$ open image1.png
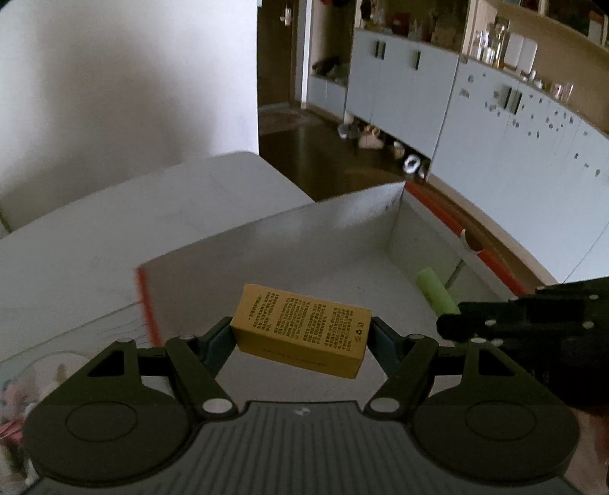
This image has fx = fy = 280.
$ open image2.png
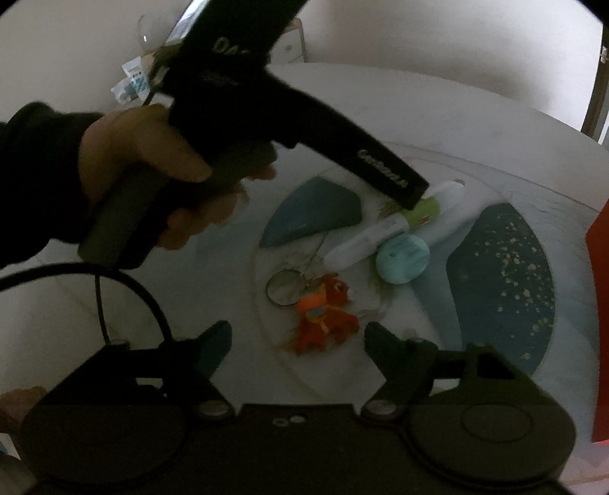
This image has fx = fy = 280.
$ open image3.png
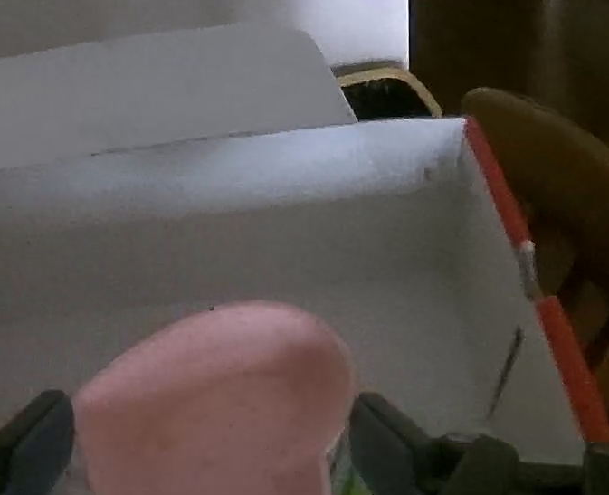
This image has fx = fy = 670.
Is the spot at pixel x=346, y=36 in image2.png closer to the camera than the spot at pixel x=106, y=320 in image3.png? No.
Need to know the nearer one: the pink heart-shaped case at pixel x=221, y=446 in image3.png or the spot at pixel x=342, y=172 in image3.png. The pink heart-shaped case at pixel x=221, y=446 in image3.png.
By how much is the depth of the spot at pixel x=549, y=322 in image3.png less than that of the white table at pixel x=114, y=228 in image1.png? 134 millimetres.
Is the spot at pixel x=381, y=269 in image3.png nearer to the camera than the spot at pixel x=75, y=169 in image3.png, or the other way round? The spot at pixel x=75, y=169 in image3.png.
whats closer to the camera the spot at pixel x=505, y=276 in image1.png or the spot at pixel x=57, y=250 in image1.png The spot at pixel x=505, y=276 in image1.png.
